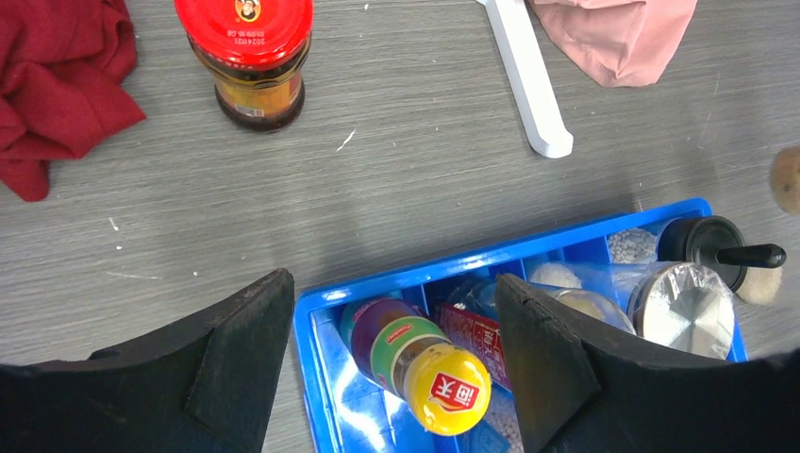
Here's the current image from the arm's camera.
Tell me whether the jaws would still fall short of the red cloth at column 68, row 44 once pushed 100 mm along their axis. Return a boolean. true
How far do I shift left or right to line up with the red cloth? The off-center distance of the red cloth from the gripper centerline is 214 mm left.
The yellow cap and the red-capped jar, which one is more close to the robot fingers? Of the two candidates, the yellow cap and the red-capped jar, the one nearest the TCP is the yellow cap.
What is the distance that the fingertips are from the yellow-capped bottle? Measured at the fingertips, my distance to the yellow-capped bottle is 46 mm.
